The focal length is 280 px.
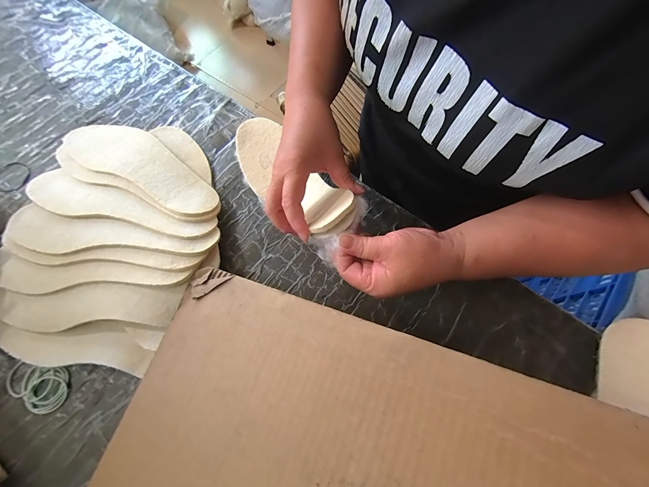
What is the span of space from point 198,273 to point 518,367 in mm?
395

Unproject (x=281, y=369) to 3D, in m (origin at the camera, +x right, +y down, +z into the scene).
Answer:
(-0.040, 0.117, 0.258)

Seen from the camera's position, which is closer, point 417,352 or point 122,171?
point 417,352

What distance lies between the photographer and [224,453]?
0.245m

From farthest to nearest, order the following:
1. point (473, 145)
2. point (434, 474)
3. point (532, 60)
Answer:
point (473, 145) > point (434, 474) > point (532, 60)

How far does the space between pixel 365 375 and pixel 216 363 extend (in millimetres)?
153

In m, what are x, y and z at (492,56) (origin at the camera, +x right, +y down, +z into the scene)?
(0.110, -0.123, 0.182)

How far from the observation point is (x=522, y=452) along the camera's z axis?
18.2 centimetres

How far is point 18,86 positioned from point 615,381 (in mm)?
956

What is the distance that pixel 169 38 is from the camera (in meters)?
1.593

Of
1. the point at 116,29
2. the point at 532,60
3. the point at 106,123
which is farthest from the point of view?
the point at 116,29

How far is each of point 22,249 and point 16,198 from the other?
0.424 feet

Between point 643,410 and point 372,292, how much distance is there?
278mm

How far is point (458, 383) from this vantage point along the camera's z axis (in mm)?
208

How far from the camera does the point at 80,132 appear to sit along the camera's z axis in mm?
439

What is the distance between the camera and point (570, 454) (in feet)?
0.573

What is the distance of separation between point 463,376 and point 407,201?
0.392m

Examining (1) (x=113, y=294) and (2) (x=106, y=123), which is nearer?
(1) (x=113, y=294)

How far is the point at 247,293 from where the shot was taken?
0.990 feet

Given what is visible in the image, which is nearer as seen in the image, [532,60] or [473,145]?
[532,60]

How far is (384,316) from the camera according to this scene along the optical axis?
35.2 centimetres

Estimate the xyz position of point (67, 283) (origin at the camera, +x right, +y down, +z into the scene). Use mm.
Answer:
(-314, 49, 340)

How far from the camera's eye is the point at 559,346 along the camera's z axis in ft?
1.092
